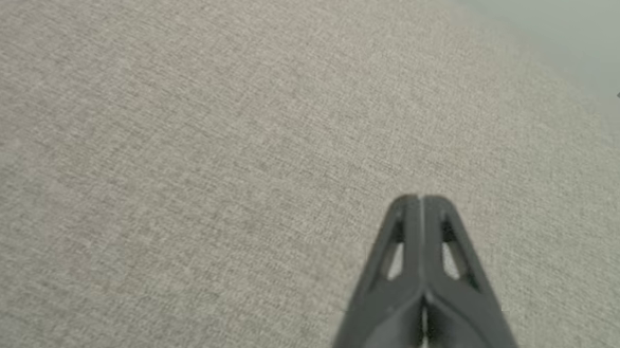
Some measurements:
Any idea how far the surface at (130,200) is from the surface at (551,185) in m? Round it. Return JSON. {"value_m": 0.20}
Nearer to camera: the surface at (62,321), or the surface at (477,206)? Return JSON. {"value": "surface at (62,321)"}
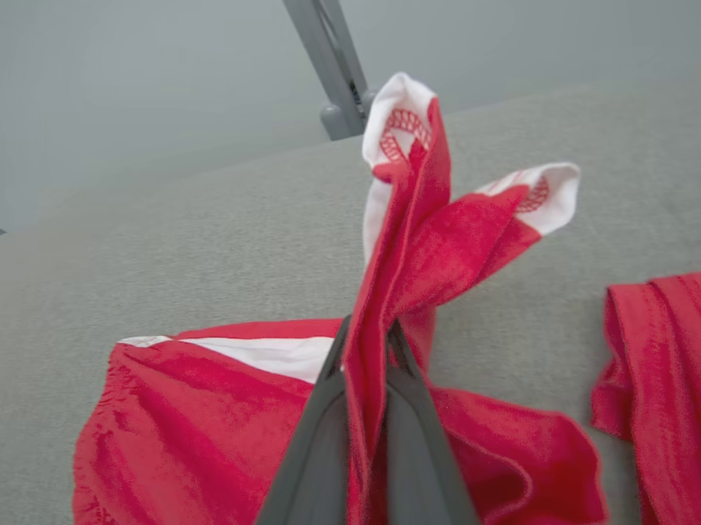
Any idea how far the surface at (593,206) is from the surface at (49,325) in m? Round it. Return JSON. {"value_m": 0.44}
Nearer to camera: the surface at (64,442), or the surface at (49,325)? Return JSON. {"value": "surface at (64,442)"}
